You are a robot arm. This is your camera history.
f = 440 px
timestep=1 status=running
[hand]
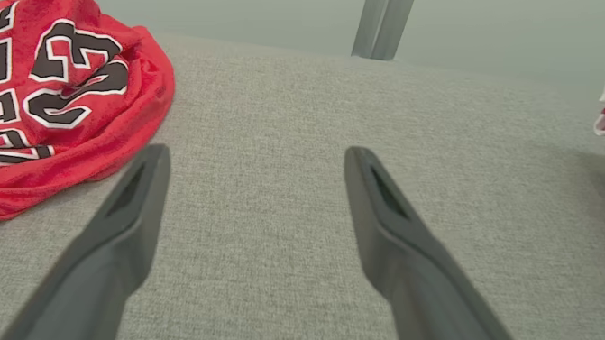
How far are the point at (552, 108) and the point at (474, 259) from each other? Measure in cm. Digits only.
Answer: 23.3
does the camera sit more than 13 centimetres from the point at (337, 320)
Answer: yep
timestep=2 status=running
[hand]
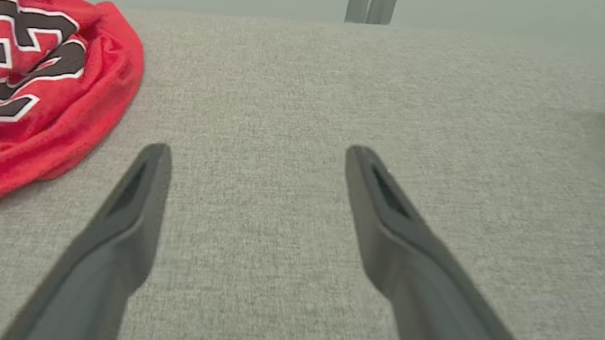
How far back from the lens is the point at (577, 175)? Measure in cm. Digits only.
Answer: 25.8
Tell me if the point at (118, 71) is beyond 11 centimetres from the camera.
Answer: yep
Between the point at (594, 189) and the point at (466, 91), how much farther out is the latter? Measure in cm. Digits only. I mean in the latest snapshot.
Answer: 6.0
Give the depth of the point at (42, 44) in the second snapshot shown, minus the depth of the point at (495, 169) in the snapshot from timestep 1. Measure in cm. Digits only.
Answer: -8.9
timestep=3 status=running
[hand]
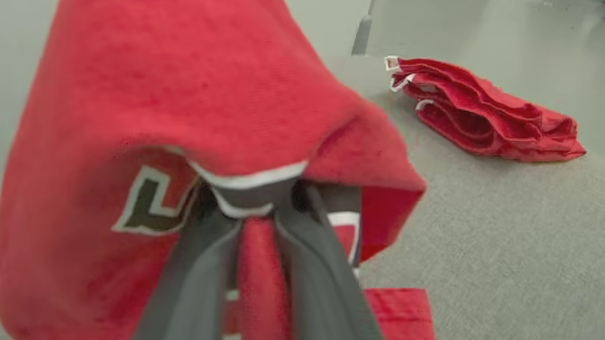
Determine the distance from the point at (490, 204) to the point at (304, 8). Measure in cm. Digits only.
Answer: 61.3
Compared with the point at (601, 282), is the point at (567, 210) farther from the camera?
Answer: yep
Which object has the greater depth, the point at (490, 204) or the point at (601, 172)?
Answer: point at (601, 172)
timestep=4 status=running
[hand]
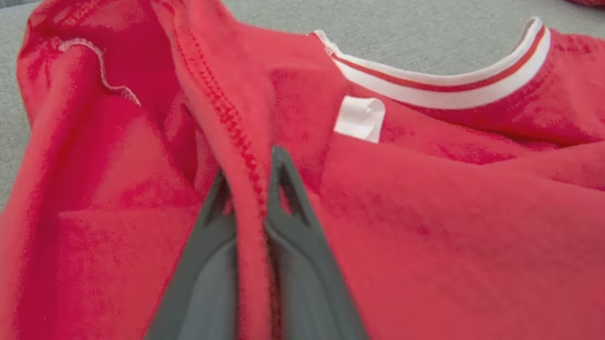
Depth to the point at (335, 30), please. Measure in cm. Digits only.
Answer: 29.3
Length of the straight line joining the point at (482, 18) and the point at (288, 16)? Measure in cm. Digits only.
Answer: 15.4
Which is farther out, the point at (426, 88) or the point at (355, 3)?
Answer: point at (355, 3)
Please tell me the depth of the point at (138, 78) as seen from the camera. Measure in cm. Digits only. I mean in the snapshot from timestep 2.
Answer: 26.6
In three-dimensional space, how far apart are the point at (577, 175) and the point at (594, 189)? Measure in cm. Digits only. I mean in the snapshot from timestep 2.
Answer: 1.0
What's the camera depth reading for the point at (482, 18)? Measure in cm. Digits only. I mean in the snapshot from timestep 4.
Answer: 34.6
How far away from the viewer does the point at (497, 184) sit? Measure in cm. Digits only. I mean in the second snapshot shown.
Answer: 24.4
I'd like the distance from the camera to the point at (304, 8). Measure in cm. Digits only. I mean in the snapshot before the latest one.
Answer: 88.3
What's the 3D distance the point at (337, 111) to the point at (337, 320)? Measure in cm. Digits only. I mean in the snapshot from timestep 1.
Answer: 17.3
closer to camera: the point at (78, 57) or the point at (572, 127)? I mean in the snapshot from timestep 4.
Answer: point at (78, 57)
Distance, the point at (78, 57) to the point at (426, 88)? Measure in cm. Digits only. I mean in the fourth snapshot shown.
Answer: 15.1
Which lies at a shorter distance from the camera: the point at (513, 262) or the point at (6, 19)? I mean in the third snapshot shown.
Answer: point at (513, 262)
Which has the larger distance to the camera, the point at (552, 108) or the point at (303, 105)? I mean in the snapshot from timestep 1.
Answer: point at (552, 108)
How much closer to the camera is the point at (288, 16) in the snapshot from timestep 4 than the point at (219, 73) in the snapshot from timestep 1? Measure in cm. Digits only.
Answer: 5.5
